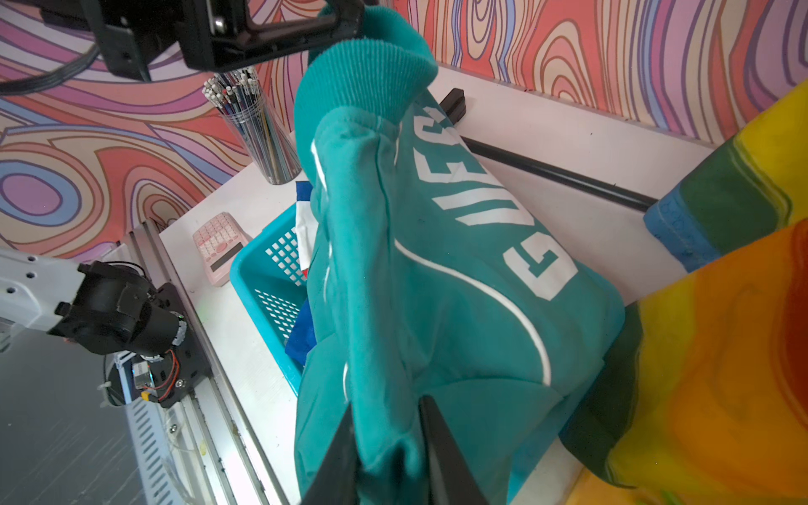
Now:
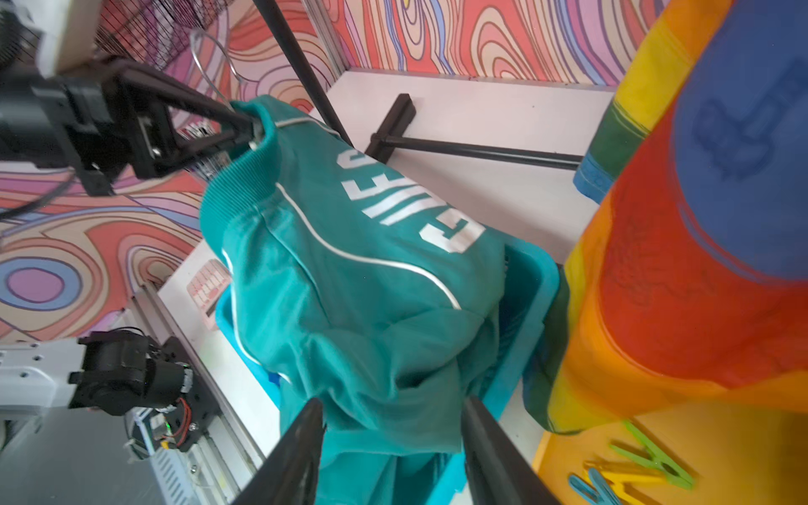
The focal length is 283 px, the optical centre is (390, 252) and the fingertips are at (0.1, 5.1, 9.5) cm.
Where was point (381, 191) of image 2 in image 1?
[458, 182]
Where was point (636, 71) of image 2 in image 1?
[780, 111]
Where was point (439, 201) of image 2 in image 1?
[527, 218]
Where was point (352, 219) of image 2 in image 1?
[420, 204]
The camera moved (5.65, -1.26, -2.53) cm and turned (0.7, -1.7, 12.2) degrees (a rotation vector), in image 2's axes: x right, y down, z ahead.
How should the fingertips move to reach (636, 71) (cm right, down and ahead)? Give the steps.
In image 1: (780, 111)
Lens distortion: small
Without the rotation = (780, 111) rotated by (-0.7, 1.7, -12.2) degrees = (762, 27)
Parallax in x = 762 − 636 = 126 px
Pixels from centre = 762 − 390 = 372 px
Depth = (focal length × move right − pixels from centre × move ahead) ÷ parallax = (283 × 5.65 − 372 × (-2.53)) ÷ 126 = (1598.95 − (-941.16)) ÷ 126 = 2540.11 ÷ 126 = 20.2 cm
Right of the camera ≈ 17.6 cm
Down from the camera ≈ -12.1 cm
From the fingertips = (right, down, depth) − fingertips = (17.6, -12.1, 20.2) − (0.1, 5.1, 9.5) = (17.5, -17.2, 10.7) cm
Between the fingers? no
